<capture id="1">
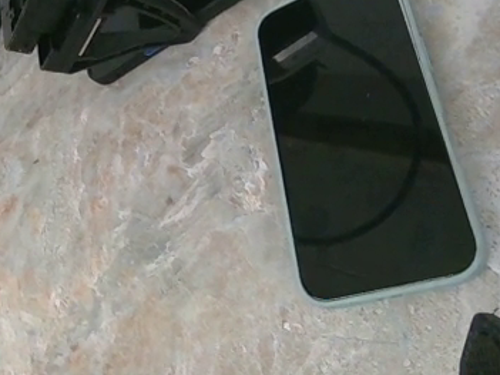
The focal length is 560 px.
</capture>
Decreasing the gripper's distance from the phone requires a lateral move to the right.
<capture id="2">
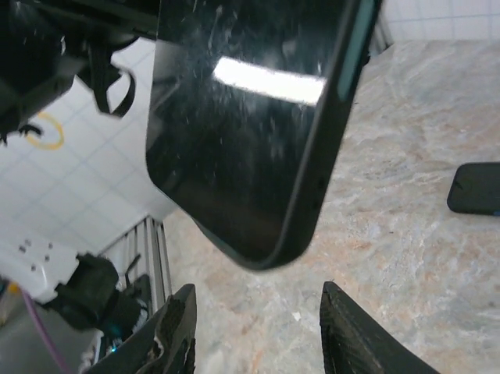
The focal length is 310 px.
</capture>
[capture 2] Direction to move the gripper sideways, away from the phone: left.
